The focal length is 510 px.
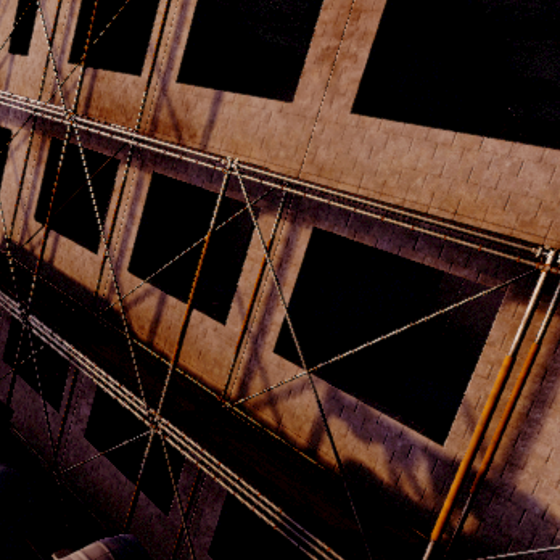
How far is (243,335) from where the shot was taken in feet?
28.5

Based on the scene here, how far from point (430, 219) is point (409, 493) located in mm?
4038

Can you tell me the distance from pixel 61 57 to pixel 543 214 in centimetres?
1132

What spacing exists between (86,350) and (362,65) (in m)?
6.71

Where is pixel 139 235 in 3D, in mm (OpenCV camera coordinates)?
(-3023, -948, 10635)

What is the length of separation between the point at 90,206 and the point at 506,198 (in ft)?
52.7

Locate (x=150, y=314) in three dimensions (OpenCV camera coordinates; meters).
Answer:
(-2.68, 0.69, 10.29)

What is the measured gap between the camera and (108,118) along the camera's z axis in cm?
1114

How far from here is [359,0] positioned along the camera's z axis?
25.9 feet

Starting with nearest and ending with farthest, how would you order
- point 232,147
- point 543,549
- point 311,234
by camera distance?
point 543,549 → point 311,234 → point 232,147

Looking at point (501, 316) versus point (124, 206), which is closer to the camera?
point (501, 316)

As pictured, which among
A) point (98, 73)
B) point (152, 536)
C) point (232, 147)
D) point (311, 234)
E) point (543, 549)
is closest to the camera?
point (543, 549)

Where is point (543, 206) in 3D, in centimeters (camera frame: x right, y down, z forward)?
(313, -90, 657)

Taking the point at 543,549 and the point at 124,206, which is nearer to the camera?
the point at 543,549

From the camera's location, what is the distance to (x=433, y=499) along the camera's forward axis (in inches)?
285

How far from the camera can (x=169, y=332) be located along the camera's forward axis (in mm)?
9986

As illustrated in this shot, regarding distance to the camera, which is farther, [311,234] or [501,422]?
[311,234]

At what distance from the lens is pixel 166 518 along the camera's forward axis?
32.6 ft

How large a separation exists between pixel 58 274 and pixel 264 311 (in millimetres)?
6164

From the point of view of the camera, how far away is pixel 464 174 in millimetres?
7063

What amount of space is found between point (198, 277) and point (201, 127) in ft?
12.2

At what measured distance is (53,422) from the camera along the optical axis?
12082 millimetres

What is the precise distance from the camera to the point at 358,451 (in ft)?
25.7
